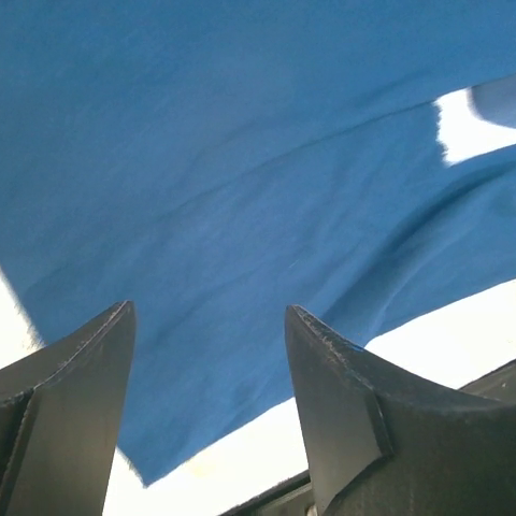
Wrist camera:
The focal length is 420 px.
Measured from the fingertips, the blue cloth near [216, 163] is 10 centimeters away.
